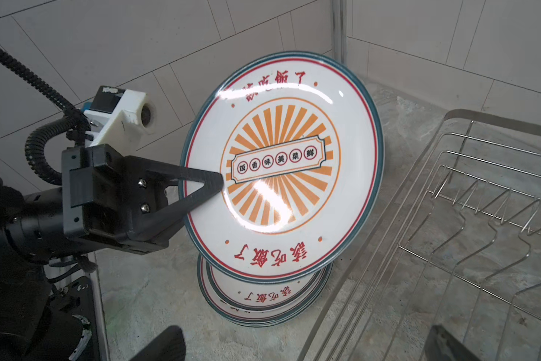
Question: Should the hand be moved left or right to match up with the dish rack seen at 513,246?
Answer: right

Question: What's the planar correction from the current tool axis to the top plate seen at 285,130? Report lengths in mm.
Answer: left: 9 mm; up: 39 mm

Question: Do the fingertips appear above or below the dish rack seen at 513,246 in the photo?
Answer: below

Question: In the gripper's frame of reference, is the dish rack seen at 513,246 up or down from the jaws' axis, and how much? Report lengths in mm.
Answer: down: 122 mm

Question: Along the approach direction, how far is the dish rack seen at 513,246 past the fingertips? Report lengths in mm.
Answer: 213 mm

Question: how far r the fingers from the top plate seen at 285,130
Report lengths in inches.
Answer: 6.4 in

